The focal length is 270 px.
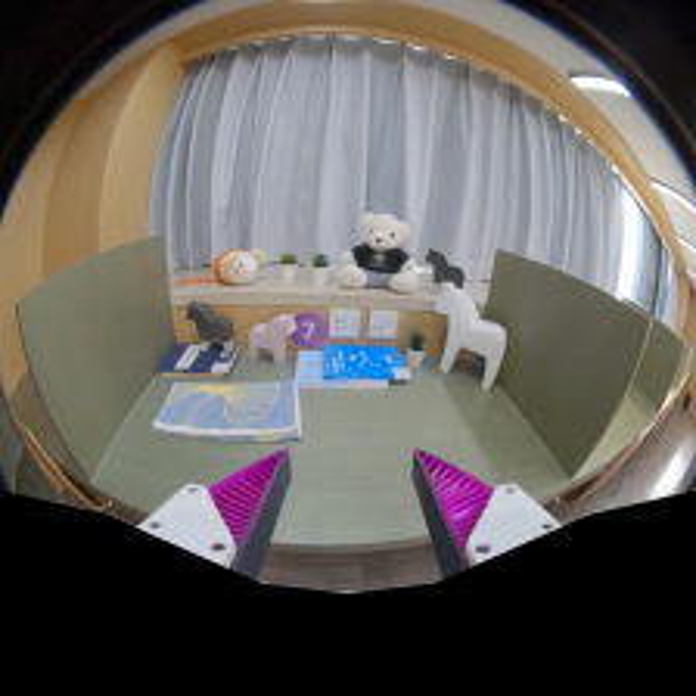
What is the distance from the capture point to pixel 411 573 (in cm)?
80.0

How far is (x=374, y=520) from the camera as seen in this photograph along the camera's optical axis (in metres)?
0.376

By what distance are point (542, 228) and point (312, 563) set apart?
189.9cm

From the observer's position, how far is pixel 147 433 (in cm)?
46.8

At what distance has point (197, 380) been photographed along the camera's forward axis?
0.672 m

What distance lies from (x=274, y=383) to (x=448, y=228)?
1.036m

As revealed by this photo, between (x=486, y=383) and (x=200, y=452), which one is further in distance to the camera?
(x=486, y=383)

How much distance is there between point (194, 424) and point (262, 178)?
947mm

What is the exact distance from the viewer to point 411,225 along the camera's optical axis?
103.5 cm

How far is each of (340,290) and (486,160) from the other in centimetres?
100.5

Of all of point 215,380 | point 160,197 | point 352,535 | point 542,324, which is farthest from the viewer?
point 160,197

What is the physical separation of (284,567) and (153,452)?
79.2cm

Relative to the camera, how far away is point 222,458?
460 mm

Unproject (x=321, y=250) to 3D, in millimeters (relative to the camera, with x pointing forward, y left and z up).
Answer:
(1095, 114, 409)

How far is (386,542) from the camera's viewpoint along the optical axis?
0.341m

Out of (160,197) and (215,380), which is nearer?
(215,380)

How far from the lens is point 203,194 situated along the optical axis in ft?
3.085

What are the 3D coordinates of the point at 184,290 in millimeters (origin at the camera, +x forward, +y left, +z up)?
(769, 542, 187)

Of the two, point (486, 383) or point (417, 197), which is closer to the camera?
point (486, 383)

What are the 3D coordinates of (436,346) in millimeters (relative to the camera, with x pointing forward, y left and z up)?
(875, -293, 2)

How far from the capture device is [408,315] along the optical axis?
0.820m

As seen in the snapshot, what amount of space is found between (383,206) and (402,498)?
3.679ft

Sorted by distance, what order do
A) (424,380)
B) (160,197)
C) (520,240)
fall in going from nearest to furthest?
(424,380) < (160,197) < (520,240)
